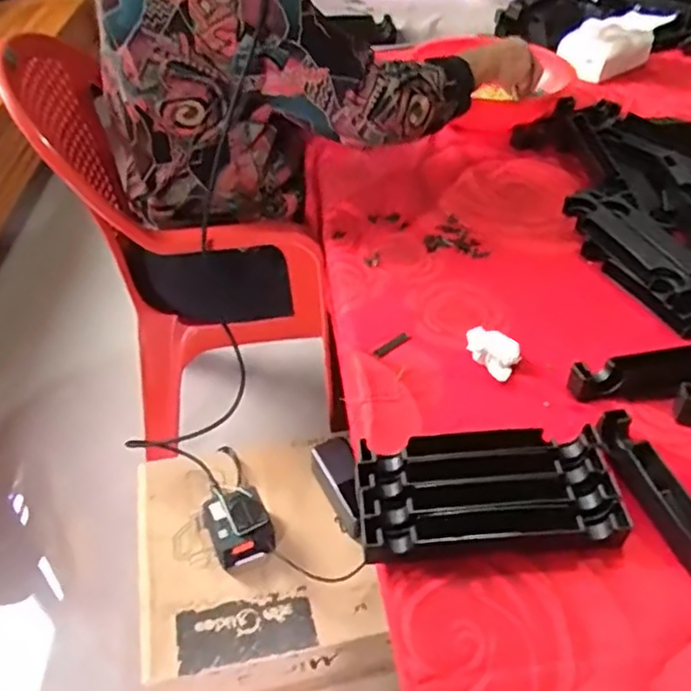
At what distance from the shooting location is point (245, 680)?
0.754 metres

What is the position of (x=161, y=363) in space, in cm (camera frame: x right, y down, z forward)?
(-31.0, 3.0, 111.5)

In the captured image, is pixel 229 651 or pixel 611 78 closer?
pixel 229 651

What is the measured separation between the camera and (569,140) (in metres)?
0.957

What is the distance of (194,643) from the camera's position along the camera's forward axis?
29.84 inches

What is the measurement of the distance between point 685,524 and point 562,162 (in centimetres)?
63.4

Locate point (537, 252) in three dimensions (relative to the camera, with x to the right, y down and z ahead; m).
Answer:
(0.238, -0.115, 0.817)

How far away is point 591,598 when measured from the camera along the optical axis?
47.8cm

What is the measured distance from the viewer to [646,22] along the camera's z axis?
121.2 centimetres

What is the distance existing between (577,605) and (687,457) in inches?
7.17

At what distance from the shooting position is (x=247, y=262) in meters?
0.966

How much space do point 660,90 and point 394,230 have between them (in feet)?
2.229

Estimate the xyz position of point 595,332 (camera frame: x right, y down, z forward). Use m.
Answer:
(0.265, -0.013, 0.700)

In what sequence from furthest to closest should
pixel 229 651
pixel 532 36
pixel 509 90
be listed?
1. pixel 532 36
2. pixel 509 90
3. pixel 229 651

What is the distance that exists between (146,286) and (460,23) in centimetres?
109.6

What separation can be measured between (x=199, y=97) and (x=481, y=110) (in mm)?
436

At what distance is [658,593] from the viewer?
480mm

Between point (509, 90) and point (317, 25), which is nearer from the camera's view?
point (317, 25)

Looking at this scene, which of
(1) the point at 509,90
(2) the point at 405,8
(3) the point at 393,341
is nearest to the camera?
(3) the point at 393,341

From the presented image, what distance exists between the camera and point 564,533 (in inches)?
19.84

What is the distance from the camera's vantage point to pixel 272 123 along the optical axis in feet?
3.023

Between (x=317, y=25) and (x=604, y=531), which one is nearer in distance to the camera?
(x=604, y=531)

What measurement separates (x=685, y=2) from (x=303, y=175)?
3.494ft
